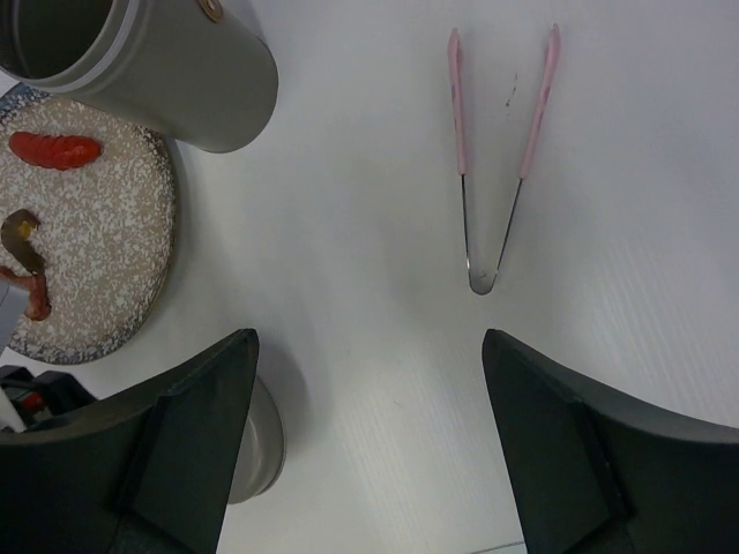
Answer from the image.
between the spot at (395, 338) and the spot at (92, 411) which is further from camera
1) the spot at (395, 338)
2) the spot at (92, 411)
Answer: 1) the spot at (395, 338)
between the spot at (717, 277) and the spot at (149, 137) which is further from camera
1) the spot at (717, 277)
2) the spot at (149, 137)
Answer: 2) the spot at (149, 137)
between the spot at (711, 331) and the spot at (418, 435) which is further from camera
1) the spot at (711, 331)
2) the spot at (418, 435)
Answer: 2) the spot at (418, 435)
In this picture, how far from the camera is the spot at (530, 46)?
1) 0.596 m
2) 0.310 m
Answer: 2) 0.310 m
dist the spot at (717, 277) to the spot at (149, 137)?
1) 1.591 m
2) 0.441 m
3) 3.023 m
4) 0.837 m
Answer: 2) 0.441 m
